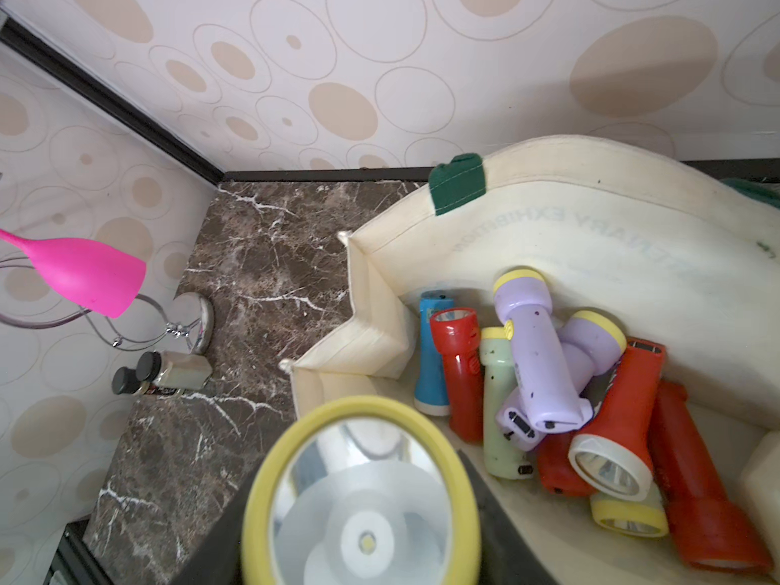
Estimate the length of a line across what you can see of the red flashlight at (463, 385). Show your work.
Physical span ≈ 12.3 cm
Opposite edges: (451, 309), (473, 442)
Span in pixels = √((473 − 451)² + (442 − 309)²) = 135 px
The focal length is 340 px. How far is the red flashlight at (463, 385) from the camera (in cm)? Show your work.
Depth = focal length × physical span / span in pixels = 340 × 12.3 / 135 = 31.0 cm
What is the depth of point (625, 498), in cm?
23.4
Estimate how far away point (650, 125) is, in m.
0.351
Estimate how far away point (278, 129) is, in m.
0.569
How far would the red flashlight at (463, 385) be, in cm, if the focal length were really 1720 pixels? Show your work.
Depth = focal length × physical span / span in pixels = 1720 × 12.3 / 135 = 156.7 cm
